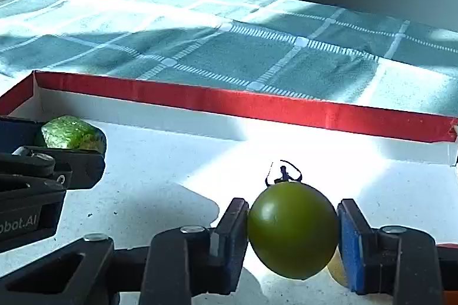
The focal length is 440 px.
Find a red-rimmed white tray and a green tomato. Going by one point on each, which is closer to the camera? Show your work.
Red-rimmed white tray: pixel (186, 151), depth: about 27.8 cm
Green tomato: pixel (291, 220), depth: about 12.8 cm
Compare the depths: 12.8 < 27.8
Closer to the camera: green tomato
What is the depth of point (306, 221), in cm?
12.8
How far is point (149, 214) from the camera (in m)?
0.226
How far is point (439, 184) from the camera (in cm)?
26.8
